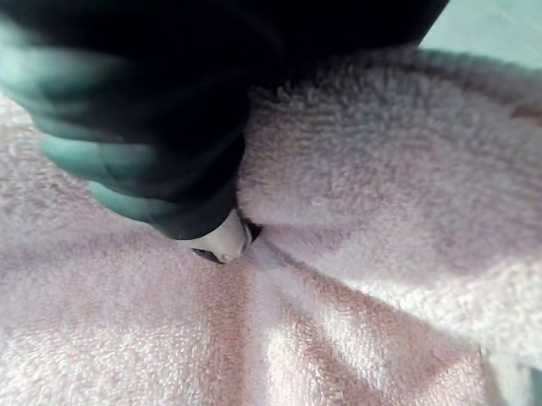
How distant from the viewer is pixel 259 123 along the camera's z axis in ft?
0.26

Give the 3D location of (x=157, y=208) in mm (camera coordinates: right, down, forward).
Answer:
(-30, -1, 72)

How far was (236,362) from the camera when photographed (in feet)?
0.32

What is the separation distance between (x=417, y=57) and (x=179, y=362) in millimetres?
125

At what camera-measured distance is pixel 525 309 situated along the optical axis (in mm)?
75

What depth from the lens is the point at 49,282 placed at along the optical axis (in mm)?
89

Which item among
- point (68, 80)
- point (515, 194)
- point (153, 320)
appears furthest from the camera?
point (153, 320)

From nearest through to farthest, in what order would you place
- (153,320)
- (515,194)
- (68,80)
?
(68,80) < (515,194) < (153,320)

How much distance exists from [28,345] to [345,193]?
4.70 inches

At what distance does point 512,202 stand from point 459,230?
0.067 feet

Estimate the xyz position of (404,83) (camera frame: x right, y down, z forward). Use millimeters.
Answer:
(39, -36, 71)

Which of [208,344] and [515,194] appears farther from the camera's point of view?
[208,344]

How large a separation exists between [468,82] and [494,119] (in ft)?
0.04

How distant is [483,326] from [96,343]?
13.0 centimetres

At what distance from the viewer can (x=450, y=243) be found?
0.09m

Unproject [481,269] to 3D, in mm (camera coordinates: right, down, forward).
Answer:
(71, 19, 83)

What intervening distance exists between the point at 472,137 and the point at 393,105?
2.5 centimetres

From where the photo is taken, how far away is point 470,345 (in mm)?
90

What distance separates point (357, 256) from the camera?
8.3 centimetres

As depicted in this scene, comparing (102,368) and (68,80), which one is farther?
(102,368)

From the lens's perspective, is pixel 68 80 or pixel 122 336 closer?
pixel 68 80

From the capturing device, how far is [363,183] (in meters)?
0.10

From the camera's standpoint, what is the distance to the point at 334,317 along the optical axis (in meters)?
0.09
